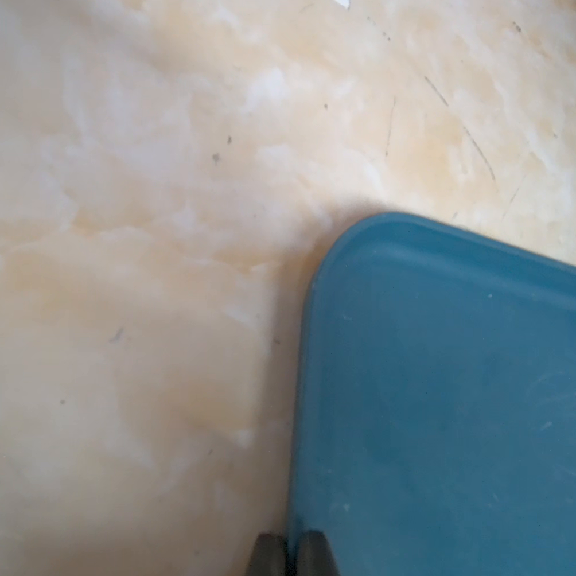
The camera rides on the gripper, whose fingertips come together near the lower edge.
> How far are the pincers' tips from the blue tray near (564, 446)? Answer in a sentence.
The straight-line distance between the gripper tips and the blue tray near (564, 446) is 109 millimetres.
